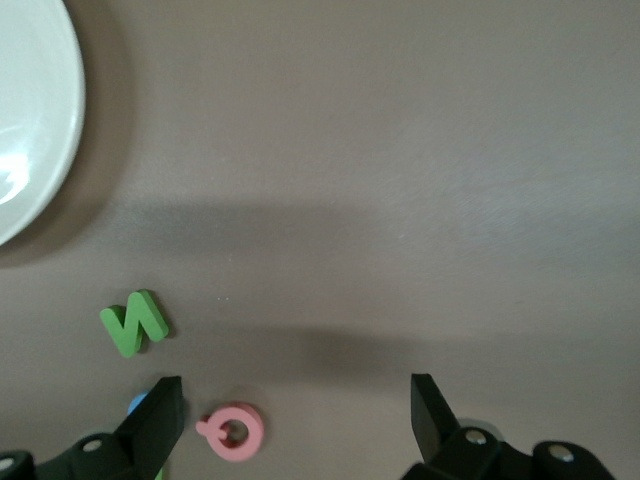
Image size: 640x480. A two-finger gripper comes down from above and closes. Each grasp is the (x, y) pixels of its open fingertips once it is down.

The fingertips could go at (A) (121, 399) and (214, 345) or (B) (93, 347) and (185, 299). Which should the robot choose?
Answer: B

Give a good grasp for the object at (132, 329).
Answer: [[101, 341], [175, 301]]

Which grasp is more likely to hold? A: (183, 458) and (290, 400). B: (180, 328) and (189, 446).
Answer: A

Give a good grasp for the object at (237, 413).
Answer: [[188, 401], [277, 451]]

